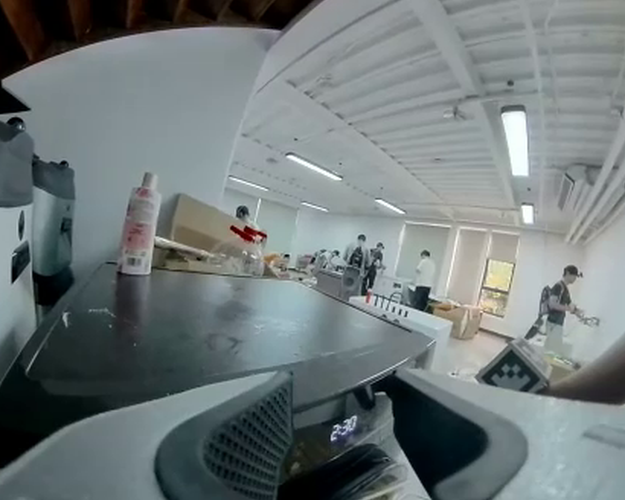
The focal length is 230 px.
The range from the camera to the surface at (482, 349) is 3.071 meters.
Ranking the surface at (537, 108) and the lit display at (342, 427) by depth, the farther comes out as the surface at (537, 108).
Between the surface at (212, 302) and the surface at (448, 352), the one more in the foreground is the surface at (212, 302).
Judging by eye, the surface at (401, 342) is 0.370 meters from the camera.
Of the surface at (522, 133) and the surface at (195, 294), the more remote from the camera is the surface at (522, 133).
A string stretched from the lit display at (342, 427) to the surface at (195, 294) would measure 0.357 meters.
